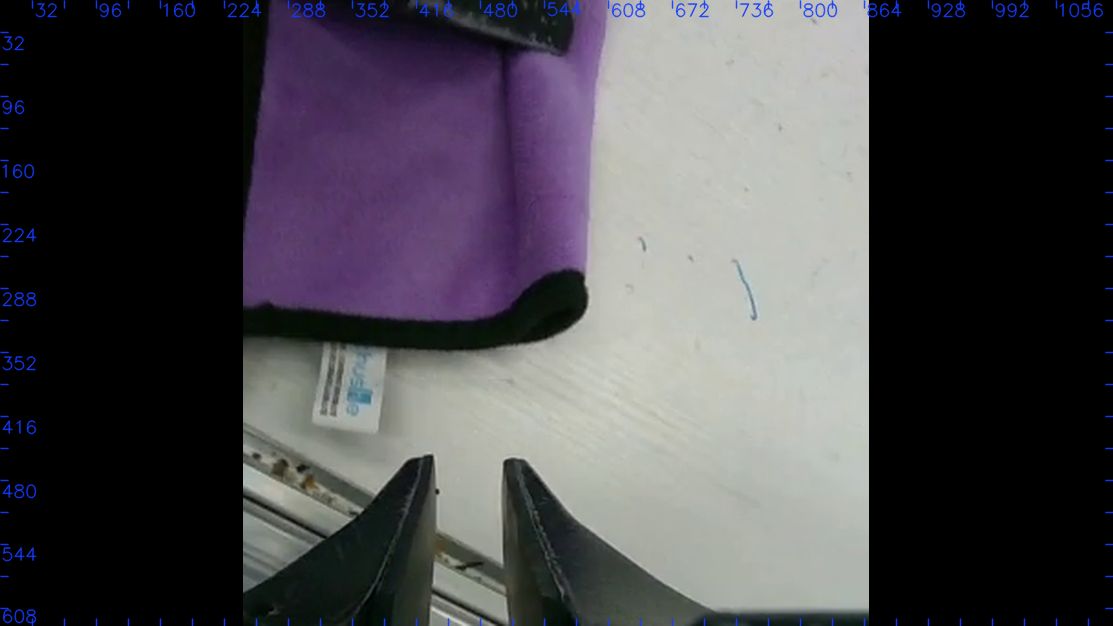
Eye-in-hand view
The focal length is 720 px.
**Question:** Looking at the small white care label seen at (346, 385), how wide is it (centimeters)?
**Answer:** Close to 2.1 cm.

